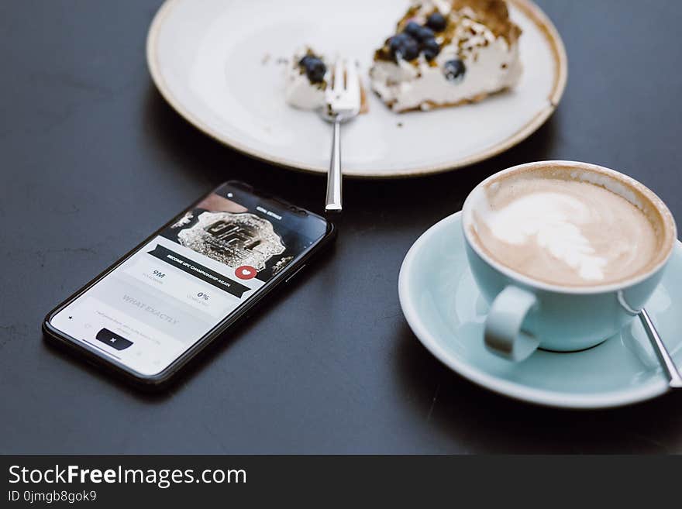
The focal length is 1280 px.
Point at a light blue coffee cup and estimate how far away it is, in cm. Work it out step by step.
Position in the image: (558, 304)
Endpoints: (483, 335), (662, 201)
Apparent span = √((662 − 483)² + (335 − 201)²) = 224 px
Physical span ≈ 9.7 cm
Distance from the camera = focal length × physical span ÷ apparent span = 1280 × 9.7 ÷ 224 = 55.4 cm
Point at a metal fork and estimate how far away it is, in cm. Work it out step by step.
Position in the image: (339, 115)
Endpoints: (331, 211), (346, 60)
Apparent span = √((346 − 331)² + (211 − 60)²) = 152 px
Physical span ≈ 8.8 cm
Distance from the camera = focal length × physical span ÷ apparent span = 1280 × 8.8 ÷ 152 = 74.1 cm
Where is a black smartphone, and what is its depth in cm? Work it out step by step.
Position in the image: (187, 283)
Endpoints: (75, 351), (308, 211)
Apparent span = √((308 − 75)² + (351 − 211)²) = 272 px
Physical span ≈ 13.2 cm
Distance from the camera = focal length × physical span ÷ apparent span = 1280 × 13.2 ÷ 272 = 62.1 cm
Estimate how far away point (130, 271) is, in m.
0.627
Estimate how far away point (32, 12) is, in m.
0.882
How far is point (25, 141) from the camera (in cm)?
74.5
